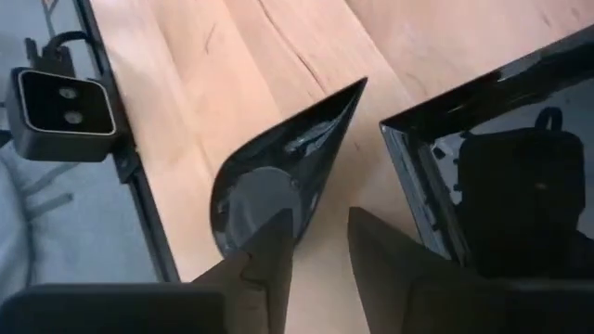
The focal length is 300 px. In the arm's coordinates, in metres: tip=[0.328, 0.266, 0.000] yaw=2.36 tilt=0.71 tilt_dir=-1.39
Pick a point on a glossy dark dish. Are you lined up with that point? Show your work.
Glossy dark dish: pixel (492, 145)
Going straight down, the gripper lands at: (334, 217)
Error right in the image ≈ 0.052 m
Error up in the image ≈ 0.025 m
Image right, in the arm's axes = (cos(yaw), sin(yaw)) = (cos(2.36), sin(2.36)) = (-0.710, 0.704)
Image up, in the arm's axes = (-sin(yaw), cos(yaw)) = (-0.704, -0.710)
Move = error right · image right + error up · image up = 0.052 · (-0.710, 0.704) + 0.025 · (-0.704, -0.710) = (-0.055, 0.019) m
New position = tip + move = (0.328, 0.266) + (-0.055, 0.019) = (0.273, 0.285) m
Length of the move = √((-0.055)² + 0.019²) = 0.058 m
Lined up (within 0.02 m)? 0.058 ≥ 0.02, so no
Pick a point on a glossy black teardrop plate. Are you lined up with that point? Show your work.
Glossy black teardrop plate: pixel (273, 174)
Going straight down, the gripper lands at: (334, 217)
Error right in the image ≈ -0.015 m
Error up in the image ≈ 0.016 m
Image right, in the arm's axes = (cos(yaw), sin(yaw)) = (cos(2.36), sin(2.36)) = (-0.710, 0.704)
Image up, in the arm's axes = (-sin(yaw), cos(yaw)) = (-0.704, -0.710)
Move = error right · image right + error up · image up = -0.015 · (-0.710, 0.704) + 0.016 · (-0.704, -0.710) = (-0.001, -0.022) m
New position = tip + move = (0.328, 0.266) + (-0.001, -0.022) = (0.327, 0.244) m
Length of the move = √((-0.001)² + (-0.022)²) = 0.022 m
Lined up (within 0.02 m)? 0.022 ≥ 0.02, so no
